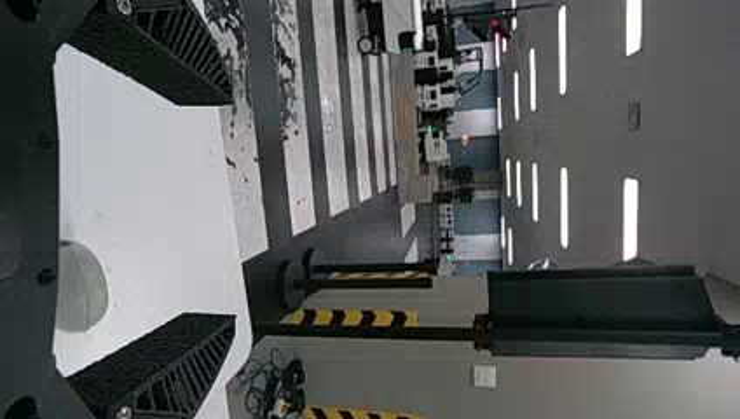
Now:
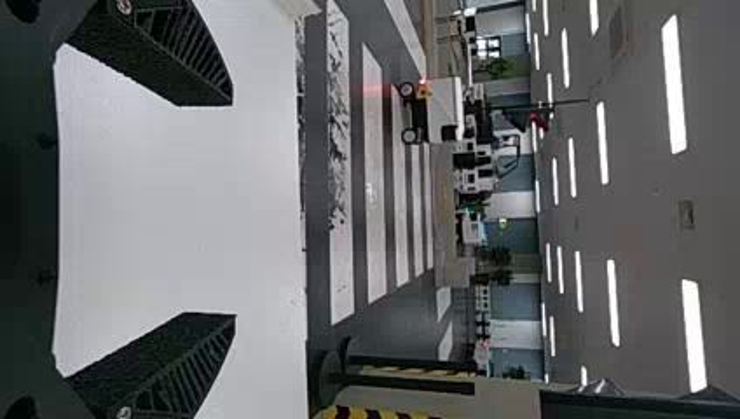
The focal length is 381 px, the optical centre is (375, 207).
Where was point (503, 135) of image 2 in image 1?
[465, 49]
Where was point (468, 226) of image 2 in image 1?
[431, 144]
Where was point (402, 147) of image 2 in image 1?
[358, 57]
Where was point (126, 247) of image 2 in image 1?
out of view
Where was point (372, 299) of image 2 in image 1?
[334, 212]
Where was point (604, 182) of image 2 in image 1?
[562, 92]
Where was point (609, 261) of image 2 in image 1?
[563, 169]
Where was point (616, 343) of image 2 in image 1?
[565, 244]
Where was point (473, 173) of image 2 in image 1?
[435, 90]
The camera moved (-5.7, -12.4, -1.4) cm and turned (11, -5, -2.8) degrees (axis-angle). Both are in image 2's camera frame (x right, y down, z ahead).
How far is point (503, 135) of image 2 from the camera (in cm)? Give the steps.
Match in image 1: (465, 49)
Lens distortion: small
With the camera's turn undone = (465, 49) rotated by (-11, 5, 2.8) degrees = (500, 132)
Parallax in x = 500 - 503 = -3 px, too small to triangulate
Depth by eye ≈ 1128.1 cm
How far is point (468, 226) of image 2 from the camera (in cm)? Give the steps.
Match in image 1: (431, 144)
Lens distortion: small
With the camera's turn undone = (431, 144) rotated by (-11, 5, 2.8) degrees = (466, 221)
Parallax in y = 221 - 226 = -5 px, too small to triangulate
Depth by eye ≈ 889.6 cm
